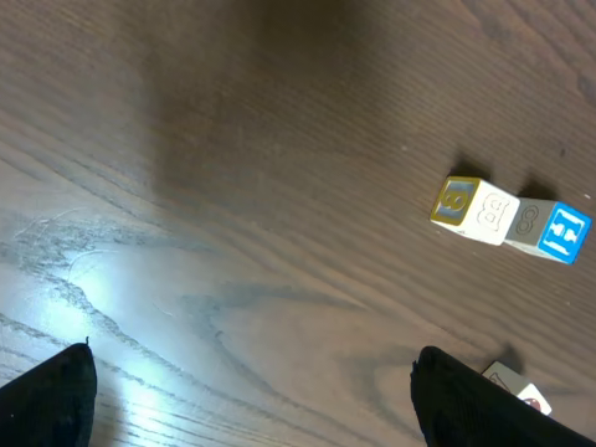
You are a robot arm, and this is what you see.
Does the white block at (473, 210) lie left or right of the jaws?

Right.

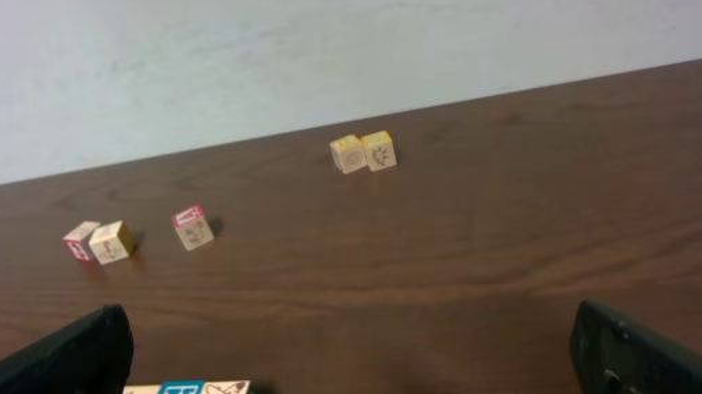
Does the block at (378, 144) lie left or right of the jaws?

Right.

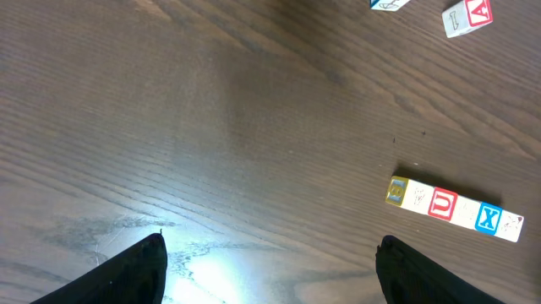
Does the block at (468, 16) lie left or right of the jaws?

Right.

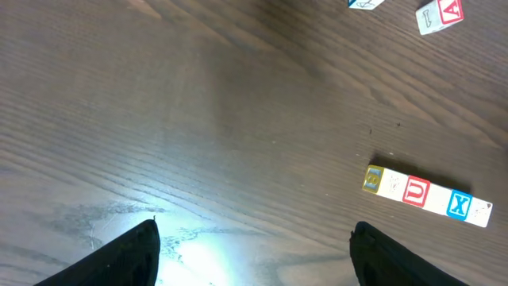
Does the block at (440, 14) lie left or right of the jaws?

Right.

